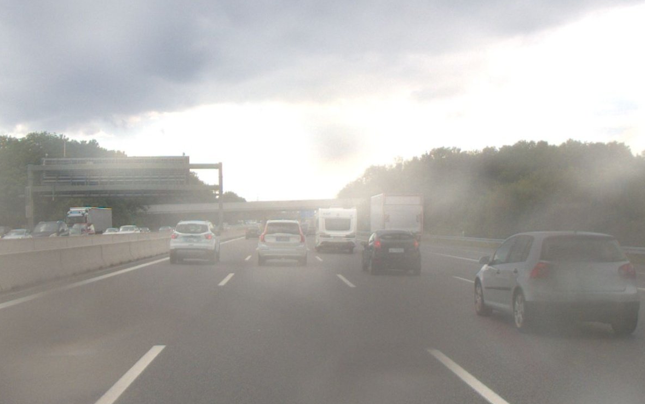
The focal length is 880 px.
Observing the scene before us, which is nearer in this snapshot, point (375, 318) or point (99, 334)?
point (99, 334)

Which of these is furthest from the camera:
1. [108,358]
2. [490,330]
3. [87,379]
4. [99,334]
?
[490,330]

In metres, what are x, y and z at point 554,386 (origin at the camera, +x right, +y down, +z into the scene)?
(2.28, 1.73, 8.70)

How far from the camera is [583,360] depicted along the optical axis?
10625 millimetres

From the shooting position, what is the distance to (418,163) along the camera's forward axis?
54412mm

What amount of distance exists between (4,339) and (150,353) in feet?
8.03

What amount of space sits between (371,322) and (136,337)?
4.16 meters

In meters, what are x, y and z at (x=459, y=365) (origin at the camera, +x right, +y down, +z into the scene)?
(1.54, 1.75, 9.98)

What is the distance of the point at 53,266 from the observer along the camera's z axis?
24.6 m

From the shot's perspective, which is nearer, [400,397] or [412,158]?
[400,397]

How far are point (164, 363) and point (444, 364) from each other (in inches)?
126

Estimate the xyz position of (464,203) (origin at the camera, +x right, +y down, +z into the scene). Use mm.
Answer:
(8640, 74, 54232)

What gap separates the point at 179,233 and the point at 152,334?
831 inches

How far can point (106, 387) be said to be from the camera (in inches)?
328

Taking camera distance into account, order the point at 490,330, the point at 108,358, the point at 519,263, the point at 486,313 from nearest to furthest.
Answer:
1. the point at 108,358
2. the point at 490,330
3. the point at 519,263
4. the point at 486,313

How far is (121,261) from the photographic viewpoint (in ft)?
114

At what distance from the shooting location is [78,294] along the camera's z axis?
63.1 ft

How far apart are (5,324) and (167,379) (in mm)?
5765

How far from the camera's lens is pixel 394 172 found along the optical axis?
54.7 metres

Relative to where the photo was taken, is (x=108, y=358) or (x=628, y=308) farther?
(x=628, y=308)

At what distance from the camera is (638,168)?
70.0 meters

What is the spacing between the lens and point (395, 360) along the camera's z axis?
10.3 meters

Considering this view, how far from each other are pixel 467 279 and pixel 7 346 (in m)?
18.1
